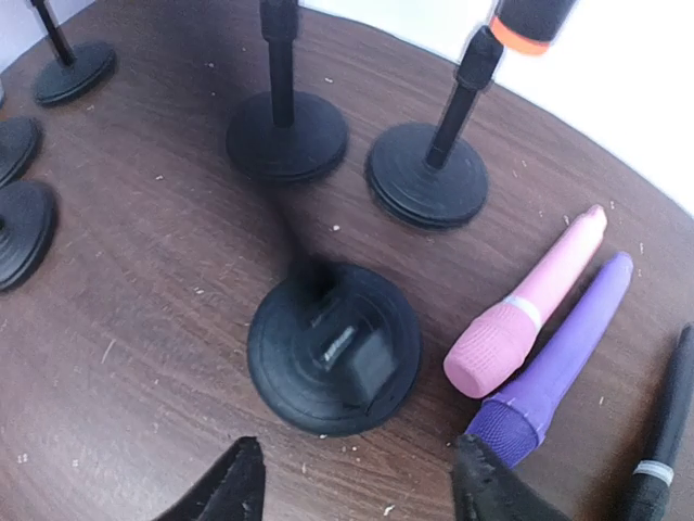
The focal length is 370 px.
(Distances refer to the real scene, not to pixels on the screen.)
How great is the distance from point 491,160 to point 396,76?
14.2cm

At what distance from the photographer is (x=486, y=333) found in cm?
21.7

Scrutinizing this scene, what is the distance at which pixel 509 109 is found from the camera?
0.377m

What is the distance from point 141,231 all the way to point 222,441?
16.9 cm

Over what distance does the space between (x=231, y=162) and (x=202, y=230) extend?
6.8 centimetres

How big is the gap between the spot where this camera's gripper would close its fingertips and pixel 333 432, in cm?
12.4

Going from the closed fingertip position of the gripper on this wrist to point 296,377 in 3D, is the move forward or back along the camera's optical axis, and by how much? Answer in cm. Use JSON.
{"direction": "forward", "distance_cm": 12.2}

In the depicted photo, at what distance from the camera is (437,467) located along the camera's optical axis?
21.4 centimetres

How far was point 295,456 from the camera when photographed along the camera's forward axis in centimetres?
20.8

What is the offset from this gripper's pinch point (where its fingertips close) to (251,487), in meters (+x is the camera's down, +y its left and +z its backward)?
(0.004, 0.027, 0.014)

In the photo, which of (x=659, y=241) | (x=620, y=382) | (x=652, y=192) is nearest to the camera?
(x=620, y=382)

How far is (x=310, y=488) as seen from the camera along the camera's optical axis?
20.0cm

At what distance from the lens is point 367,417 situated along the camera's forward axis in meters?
0.209

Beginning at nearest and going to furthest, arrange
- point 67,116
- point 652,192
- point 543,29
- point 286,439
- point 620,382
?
point 543,29 → point 286,439 → point 620,382 → point 67,116 → point 652,192

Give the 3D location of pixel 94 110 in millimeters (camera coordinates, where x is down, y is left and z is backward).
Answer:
(-158, 277, -308)

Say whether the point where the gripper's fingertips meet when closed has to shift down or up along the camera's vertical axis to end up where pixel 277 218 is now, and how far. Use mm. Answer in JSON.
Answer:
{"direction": "up", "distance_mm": 84}

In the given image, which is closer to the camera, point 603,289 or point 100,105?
point 603,289

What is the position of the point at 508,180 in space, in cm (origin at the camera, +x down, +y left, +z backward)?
(-7.3, -14.9, -32.7)

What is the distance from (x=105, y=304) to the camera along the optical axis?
230 millimetres

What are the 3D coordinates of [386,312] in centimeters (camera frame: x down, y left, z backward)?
(3.6, -2.2, -23.9)

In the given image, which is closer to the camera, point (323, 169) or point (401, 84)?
point (323, 169)

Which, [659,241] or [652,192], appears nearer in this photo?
[659,241]

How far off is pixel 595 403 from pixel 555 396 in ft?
0.270

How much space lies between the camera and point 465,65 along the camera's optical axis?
199 millimetres

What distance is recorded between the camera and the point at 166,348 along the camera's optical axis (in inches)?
8.85

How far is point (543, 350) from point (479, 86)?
18.7 cm

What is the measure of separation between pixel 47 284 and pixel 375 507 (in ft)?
0.977
